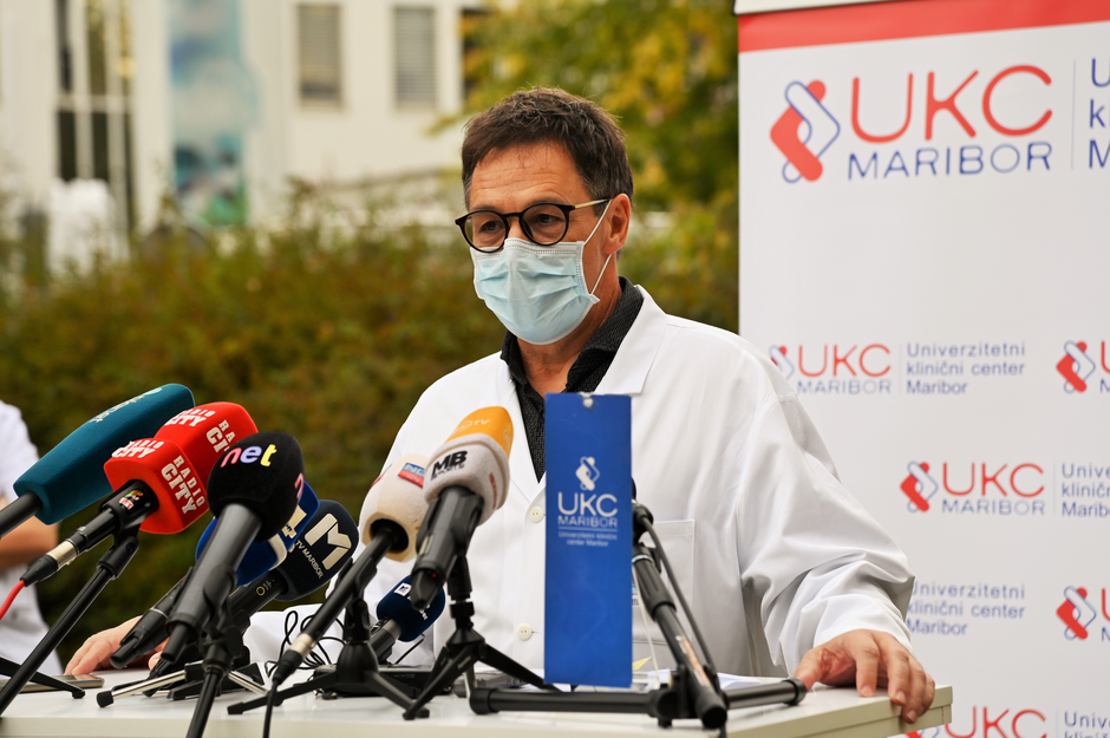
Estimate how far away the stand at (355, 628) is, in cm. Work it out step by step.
Opposite edges: (377, 545), (231, 715)
Real size ≈ 21.4 cm
Size in the image = sqrt((377 - 231)^2 + (715 - 545)^2) = 224 px
Focal length ≈ 3690 px
Depth = focal length * real size / size in the image = 3690 * 21.4 / 224 = 352.5 cm
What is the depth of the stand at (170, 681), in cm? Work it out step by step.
Opposite edges: (97, 693), (261, 679)
Real size ≈ 16.2 cm
Size in the image = sqrt((261 - 97)^2 + (693 - 679)^2) = 165 px
Depth = focal length * real size / size in the image = 3690 * 16.2 / 165 = 362.3 cm
